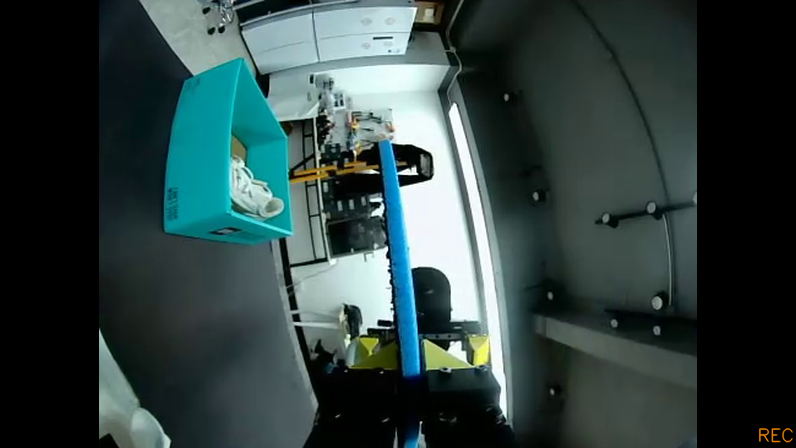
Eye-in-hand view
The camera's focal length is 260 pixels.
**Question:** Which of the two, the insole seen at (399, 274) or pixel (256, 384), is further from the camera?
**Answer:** pixel (256, 384)

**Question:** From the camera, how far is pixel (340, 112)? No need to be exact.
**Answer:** 11 feet

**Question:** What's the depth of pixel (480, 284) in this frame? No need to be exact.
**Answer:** 11 feet

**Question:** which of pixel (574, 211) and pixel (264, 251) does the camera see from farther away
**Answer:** pixel (574, 211)

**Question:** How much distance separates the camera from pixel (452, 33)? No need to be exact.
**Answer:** 10 feet

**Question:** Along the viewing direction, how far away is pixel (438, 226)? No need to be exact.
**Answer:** 11 feet

